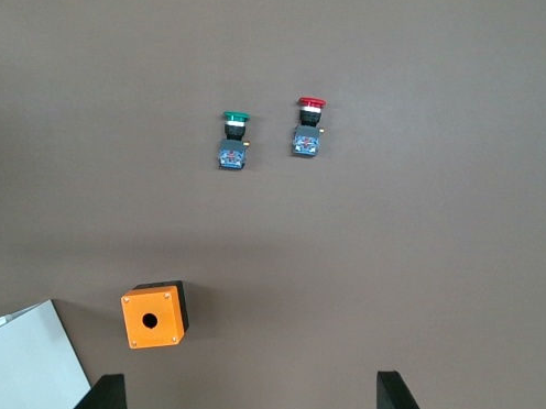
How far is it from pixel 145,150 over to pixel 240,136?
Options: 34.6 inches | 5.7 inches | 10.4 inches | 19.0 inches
5.7 inches
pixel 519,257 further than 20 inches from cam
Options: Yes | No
Yes
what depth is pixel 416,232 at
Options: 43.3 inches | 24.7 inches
24.7 inches
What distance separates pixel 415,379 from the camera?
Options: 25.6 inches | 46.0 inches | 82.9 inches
25.6 inches
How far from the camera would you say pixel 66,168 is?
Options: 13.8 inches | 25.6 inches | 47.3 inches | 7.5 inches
25.6 inches
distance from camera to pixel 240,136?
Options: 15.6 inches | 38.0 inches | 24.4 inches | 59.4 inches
24.4 inches
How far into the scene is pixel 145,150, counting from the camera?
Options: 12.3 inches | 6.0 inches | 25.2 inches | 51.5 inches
25.2 inches
